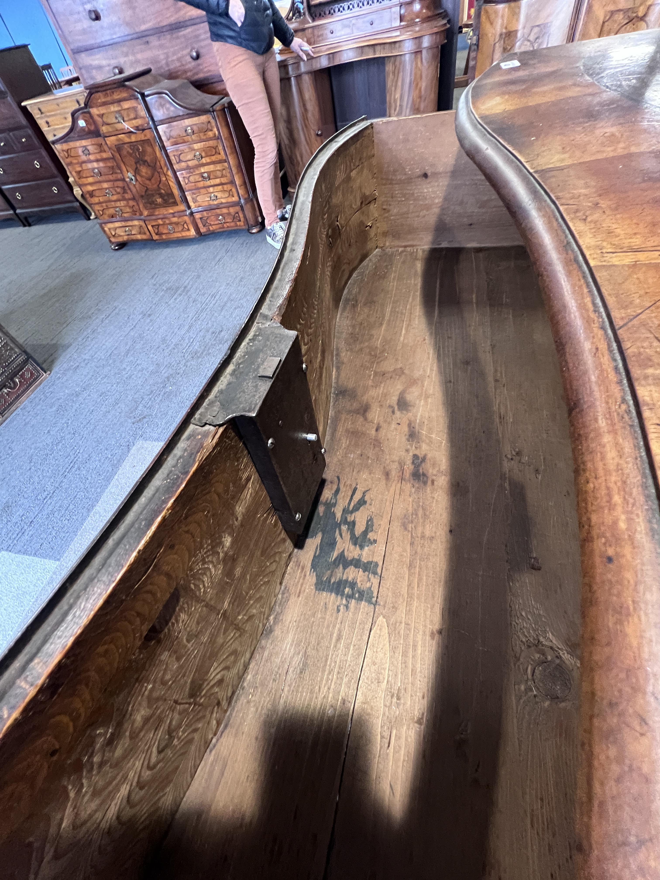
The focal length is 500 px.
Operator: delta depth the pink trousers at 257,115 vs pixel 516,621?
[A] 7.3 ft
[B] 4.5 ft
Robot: [B]
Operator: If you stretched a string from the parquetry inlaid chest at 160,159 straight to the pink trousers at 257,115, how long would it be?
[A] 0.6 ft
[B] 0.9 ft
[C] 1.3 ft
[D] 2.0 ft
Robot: [D]
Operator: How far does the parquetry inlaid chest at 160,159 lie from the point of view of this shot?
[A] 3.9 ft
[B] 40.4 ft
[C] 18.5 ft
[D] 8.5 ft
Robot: [D]
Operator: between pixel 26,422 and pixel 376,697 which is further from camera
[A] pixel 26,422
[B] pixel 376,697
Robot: [A]
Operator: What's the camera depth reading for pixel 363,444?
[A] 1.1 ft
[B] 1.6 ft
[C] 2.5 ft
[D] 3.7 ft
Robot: [D]
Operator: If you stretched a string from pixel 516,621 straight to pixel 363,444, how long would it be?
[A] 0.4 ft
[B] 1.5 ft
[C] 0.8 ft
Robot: [B]
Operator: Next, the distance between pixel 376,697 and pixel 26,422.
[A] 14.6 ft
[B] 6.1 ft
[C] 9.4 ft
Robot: [B]
